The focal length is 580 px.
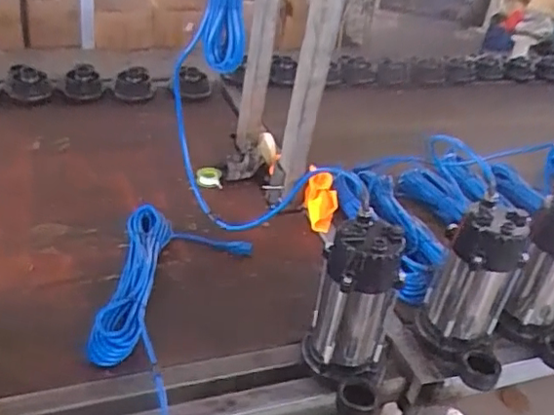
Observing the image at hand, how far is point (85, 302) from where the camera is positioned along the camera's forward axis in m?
0.915

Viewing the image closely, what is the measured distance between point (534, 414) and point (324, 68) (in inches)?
51.89

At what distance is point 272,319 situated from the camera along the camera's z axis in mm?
971

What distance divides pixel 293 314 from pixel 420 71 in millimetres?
1070

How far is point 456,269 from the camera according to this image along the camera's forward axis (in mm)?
830

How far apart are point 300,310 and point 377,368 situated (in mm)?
195

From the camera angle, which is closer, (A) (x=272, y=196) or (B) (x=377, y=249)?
(B) (x=377, y=249)

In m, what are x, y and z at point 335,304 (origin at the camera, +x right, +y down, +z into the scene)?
(0.074, 0.124, 0.741)

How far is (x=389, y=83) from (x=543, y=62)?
57.9 centimetres

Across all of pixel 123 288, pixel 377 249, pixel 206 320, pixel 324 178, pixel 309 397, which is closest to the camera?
pixel 377 249

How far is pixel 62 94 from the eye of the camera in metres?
1.376

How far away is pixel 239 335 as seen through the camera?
3.185 ft

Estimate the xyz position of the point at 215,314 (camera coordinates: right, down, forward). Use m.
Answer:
(-0.106, 0.182, 0.978)

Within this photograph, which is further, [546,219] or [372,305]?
[546,219]

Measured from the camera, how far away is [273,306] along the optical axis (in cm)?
97.3

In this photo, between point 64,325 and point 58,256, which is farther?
point 58,256

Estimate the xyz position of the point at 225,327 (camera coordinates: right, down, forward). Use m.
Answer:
(-0.087, 0.204, 0.972)

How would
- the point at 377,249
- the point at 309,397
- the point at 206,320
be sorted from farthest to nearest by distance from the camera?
the point at 206,320 > the point at 309,397 > the point at 377,249

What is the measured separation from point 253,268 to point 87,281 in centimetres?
28.7

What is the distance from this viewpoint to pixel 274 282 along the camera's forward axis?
0.998 meters

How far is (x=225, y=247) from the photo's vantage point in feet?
3.446

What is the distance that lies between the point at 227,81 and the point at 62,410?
0.998 metres

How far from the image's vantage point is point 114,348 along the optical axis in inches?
30.79
